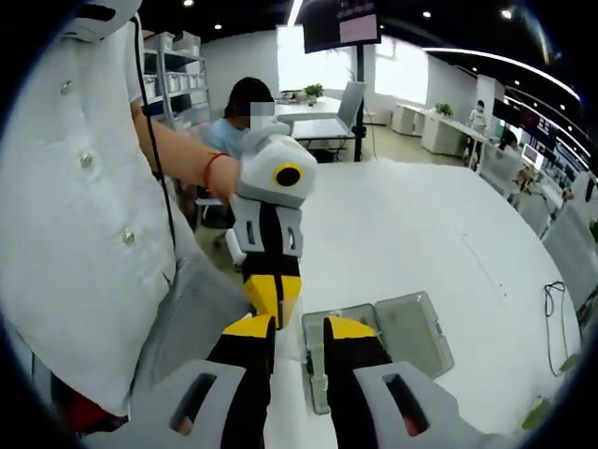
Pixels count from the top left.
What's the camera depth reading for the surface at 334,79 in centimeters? 360.7 cm
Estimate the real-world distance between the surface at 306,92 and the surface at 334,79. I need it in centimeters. 178.4 cm
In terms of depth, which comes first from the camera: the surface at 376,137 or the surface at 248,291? the surface at 248,291
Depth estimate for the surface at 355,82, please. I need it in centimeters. 69.7 cm
